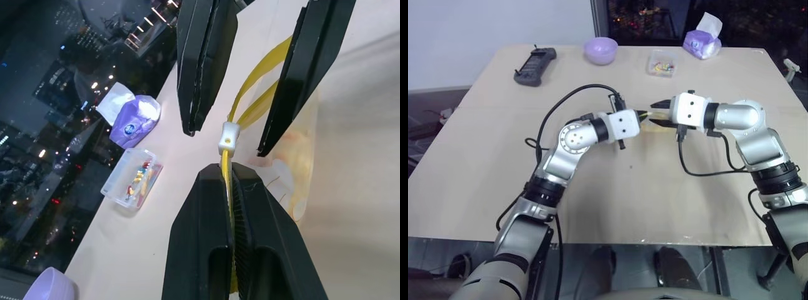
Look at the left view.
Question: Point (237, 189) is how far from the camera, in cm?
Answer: 7.6

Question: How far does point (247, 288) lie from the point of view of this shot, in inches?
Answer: 2.5

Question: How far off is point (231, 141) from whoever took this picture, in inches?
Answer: 3.3

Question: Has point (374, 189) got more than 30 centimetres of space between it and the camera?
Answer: no

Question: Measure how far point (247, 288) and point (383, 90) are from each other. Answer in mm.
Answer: 210

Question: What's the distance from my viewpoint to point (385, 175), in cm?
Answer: 16.0

